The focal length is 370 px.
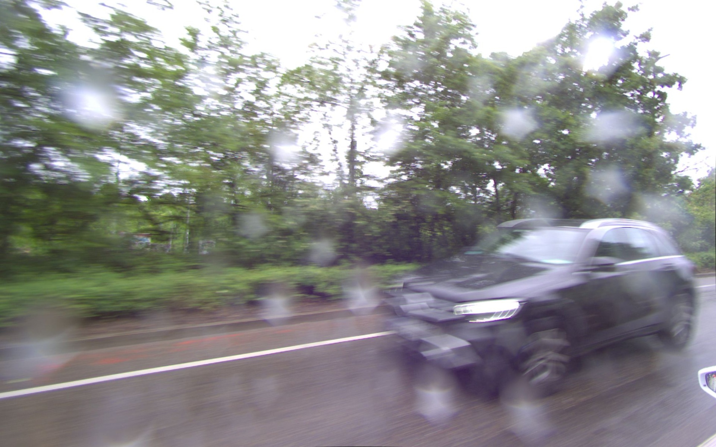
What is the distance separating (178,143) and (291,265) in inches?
139

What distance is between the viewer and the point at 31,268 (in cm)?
549

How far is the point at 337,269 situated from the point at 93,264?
396 cm

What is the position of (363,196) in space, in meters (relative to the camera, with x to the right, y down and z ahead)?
(0.05, -0.64, 8.36)

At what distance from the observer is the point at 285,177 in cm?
834

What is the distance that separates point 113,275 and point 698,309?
8501 mm

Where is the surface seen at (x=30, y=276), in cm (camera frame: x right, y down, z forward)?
(-493, 72, 548)

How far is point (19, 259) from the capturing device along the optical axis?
5843 millimetres

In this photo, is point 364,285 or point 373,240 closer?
point 364,285

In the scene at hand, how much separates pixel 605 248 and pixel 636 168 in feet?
27.6

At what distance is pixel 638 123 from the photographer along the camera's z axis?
10.4 metres

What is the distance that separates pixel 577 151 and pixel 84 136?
11.9 meters

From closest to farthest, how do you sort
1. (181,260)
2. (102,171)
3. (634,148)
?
(102,171) < (181,260) < (634,148)

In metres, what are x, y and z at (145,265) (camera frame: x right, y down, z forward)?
(-3.88, 0.68, 6.64)

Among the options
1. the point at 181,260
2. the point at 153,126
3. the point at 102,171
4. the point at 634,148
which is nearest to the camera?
the point at 102,171

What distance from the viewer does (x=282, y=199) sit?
808cm

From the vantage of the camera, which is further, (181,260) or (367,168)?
(367,168)

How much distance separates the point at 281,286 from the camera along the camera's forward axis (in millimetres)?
6457

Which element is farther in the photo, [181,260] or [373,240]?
[373,240]

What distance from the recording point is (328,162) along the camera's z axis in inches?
405

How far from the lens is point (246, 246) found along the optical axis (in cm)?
703

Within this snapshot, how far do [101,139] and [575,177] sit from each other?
1040cm

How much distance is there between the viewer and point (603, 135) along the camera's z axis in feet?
30.7
